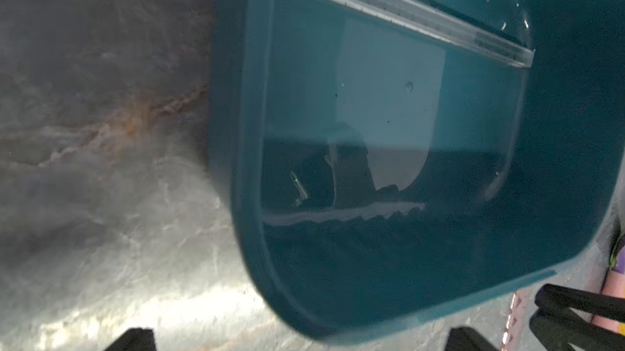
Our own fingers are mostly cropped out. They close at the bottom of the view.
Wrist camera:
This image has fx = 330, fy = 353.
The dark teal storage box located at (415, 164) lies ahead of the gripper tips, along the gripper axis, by 11.0 centimetres.
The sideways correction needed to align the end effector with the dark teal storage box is 7.2 centimetres to the right.
